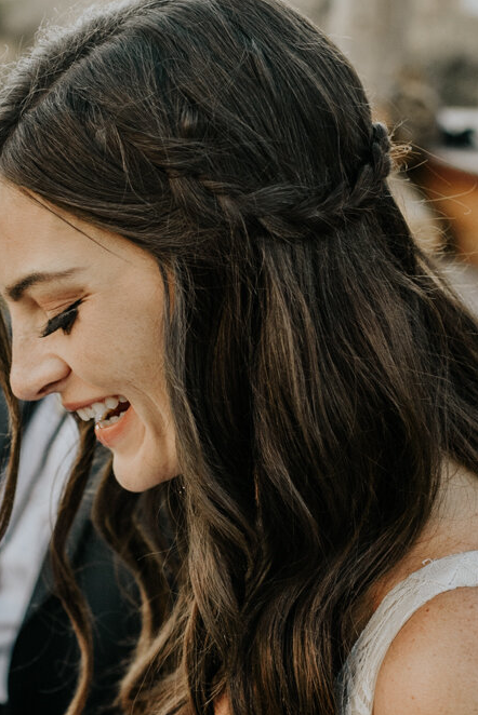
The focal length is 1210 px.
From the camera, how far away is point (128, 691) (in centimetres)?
141

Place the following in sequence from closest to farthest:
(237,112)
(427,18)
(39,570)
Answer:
(237,112), (39,570), (427,18)

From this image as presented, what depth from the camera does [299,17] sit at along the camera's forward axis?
3.56 ft

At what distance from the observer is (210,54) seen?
39.8 inches

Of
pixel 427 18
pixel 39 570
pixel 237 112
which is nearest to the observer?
pixel 237 112

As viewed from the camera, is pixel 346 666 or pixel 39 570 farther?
pixel 39 570

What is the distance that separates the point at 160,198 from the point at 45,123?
0.44 ft

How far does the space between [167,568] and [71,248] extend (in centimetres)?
52

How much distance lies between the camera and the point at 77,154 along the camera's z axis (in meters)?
1.02

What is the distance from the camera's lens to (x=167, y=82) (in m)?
1.01

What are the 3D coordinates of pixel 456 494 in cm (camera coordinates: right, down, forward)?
(19, 12, 105)

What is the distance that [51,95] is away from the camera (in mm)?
1053

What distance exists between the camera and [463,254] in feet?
13.8

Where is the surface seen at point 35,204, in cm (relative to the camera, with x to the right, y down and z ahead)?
(-18, -13, 106)

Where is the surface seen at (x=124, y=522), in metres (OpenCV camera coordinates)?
(-0.14, 0.20, 1.47)

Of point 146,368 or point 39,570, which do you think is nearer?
point 146,368

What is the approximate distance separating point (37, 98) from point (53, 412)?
2.87ft

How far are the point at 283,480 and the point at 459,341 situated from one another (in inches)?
9.4

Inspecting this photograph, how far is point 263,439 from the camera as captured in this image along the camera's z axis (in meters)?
1.01

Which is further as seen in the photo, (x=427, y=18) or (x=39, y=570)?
(x=427, y=18)

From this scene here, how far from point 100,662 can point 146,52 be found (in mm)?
988

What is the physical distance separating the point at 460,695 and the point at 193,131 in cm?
48

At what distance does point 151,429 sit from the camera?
111 cm
